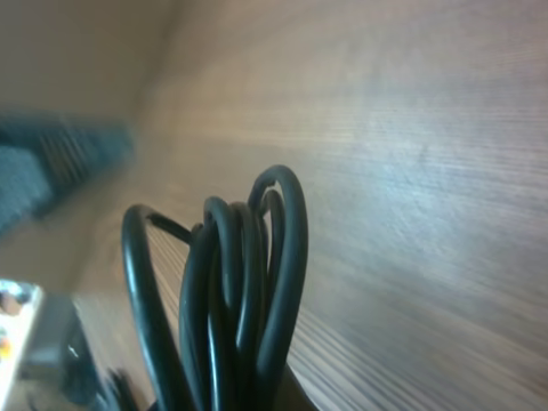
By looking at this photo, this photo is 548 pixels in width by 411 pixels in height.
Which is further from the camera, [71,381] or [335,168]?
[71,381]

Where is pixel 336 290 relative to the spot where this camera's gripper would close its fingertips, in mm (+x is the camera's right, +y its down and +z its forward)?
(54, 27, 178)

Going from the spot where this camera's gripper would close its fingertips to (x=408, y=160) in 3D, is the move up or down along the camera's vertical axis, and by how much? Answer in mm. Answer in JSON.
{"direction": "up", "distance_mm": 65}

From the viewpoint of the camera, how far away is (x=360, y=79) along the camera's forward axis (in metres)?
0.312

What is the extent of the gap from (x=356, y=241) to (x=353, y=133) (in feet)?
0.292

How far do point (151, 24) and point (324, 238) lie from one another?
0.723 meters

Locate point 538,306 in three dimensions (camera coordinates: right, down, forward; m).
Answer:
(0.123, 0.047, 0.185)

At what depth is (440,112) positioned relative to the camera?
0.250 metres

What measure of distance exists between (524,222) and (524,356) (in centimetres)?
6.5

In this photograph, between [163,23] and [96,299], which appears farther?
[163,23]

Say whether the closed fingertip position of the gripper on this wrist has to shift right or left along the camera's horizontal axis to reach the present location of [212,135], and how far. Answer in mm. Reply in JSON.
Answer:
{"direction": "left", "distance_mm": 72}

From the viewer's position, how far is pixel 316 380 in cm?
26.3

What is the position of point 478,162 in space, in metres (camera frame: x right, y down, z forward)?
(0.116, -0.025, 0.223)

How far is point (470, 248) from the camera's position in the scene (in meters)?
0.214

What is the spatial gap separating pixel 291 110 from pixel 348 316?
0.206m

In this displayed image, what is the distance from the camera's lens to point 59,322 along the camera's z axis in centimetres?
198.4

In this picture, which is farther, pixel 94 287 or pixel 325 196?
pixel 94 287

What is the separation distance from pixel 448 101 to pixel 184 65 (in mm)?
511

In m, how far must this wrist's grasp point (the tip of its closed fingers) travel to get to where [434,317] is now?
0.160

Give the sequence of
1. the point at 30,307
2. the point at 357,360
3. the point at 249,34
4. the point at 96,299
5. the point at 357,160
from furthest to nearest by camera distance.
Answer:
the point at 30,307 > the point at 96,299 > the point at 249,34 > the point at 357,160 > the point at 357,360

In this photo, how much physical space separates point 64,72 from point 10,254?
0.395m

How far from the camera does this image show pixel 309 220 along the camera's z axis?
0.311 m

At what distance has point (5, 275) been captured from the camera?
720 millimetres

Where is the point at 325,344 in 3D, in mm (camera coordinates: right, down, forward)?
(36, 98, 265)

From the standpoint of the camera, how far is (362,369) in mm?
240

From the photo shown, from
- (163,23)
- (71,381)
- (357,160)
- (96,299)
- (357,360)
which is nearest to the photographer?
(357,360)

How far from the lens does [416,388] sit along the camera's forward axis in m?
0.213
